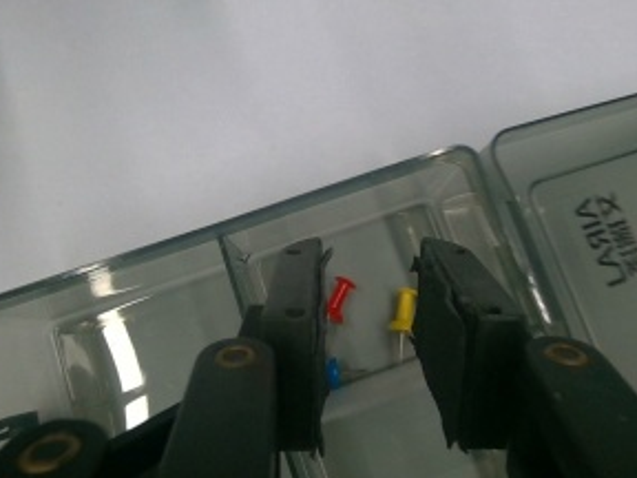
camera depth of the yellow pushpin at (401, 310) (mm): 146
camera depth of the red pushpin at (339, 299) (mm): 147
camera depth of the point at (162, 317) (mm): 149
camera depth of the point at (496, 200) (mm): 115
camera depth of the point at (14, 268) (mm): 152
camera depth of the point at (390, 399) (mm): 144
